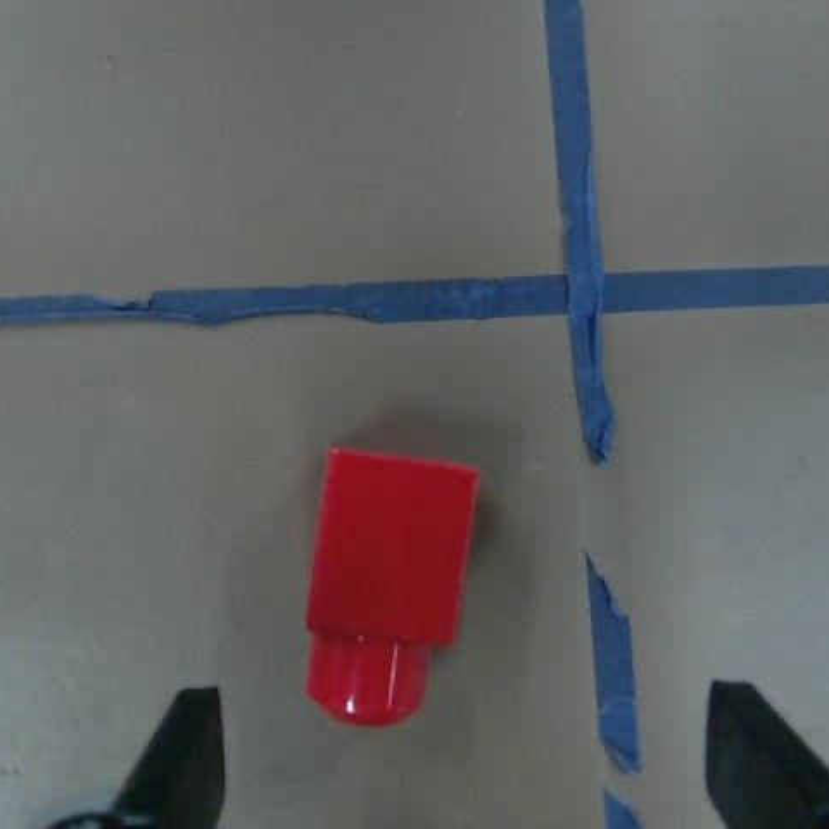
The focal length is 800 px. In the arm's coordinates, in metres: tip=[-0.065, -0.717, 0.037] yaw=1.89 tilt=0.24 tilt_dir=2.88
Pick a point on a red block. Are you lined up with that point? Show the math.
Red block: pixel (382, 581)
Going straight down, the gripper lands at: (431, 664)
Error right in the picture: about -0.015 m
Error up in the picture: about 0.025 m
Picture right, in the arm's axes = (cos(yaw), sin(yaw)) = (cos(1.89), sin(1.89)) = (-0.314, 0.949)
Picture up, in the arm's axes = (-sin(yaw), cos(yaw)) = (-0.949, -0.314)
Move = error right * picture right + error up * picture up = -0.015 * (-0.314, 0.949) + 0.025 * (-0.949, -0.314) = (-0.019, -0.022) m
New position = tip + move = (-0.065, -0.717) + (-0.019, -0.022) = (-0.084, -0.739) m
Length of the move = sqrt((-0.019)^2 + (-0.022)^2) = 0.029 m
Lined up (within 0.02 m)? 0.029 >= 0.02, so no
